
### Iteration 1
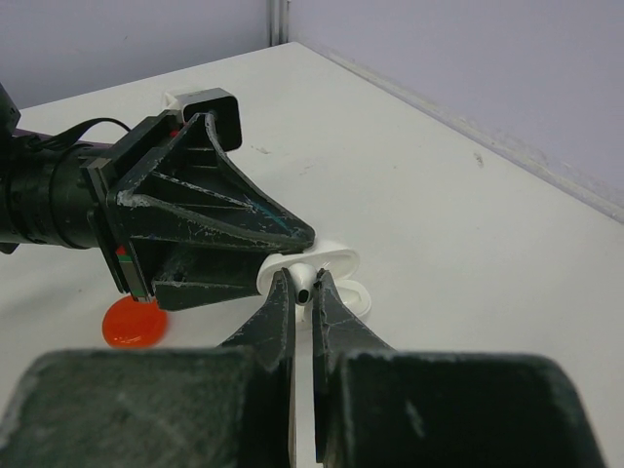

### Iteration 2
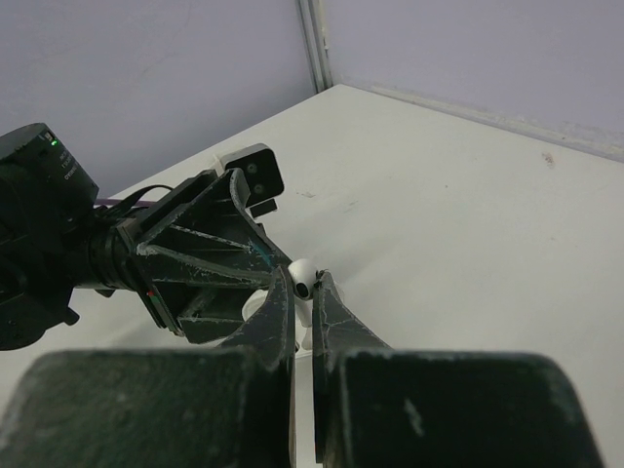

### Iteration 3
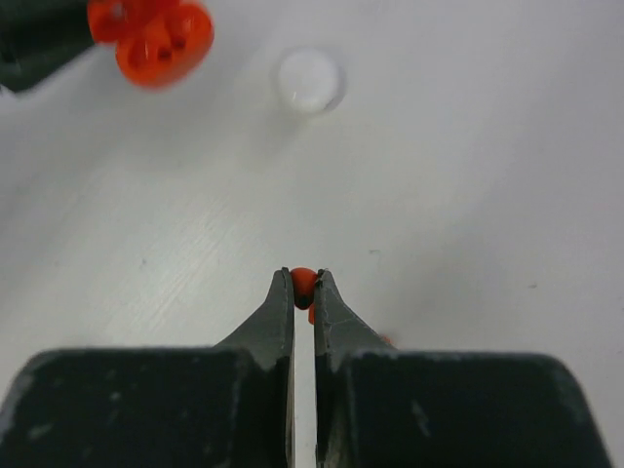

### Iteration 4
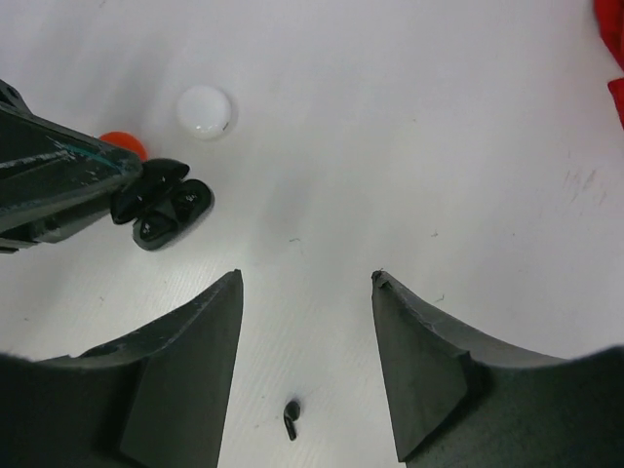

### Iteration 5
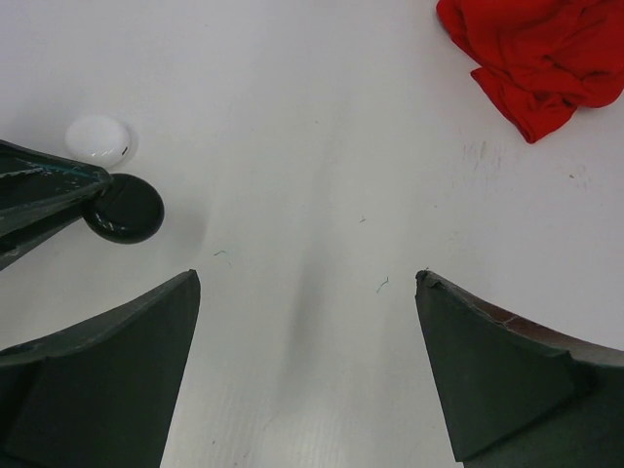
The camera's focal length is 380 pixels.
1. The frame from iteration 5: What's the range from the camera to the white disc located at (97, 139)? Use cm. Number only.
30.8
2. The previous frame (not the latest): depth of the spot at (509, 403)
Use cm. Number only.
5.2
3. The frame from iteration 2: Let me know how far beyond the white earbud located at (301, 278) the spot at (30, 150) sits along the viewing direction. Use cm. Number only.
8.2
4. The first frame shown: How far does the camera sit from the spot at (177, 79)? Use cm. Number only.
60.7
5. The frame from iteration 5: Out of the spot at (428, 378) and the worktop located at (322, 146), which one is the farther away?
worktop located at (322, 146)
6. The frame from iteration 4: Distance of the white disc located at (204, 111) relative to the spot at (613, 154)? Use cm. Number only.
37.5
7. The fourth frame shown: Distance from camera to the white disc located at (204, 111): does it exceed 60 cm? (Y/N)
N
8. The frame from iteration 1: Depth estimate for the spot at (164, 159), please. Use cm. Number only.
18.0
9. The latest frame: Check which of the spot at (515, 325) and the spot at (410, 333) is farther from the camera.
spot at (410, 333)
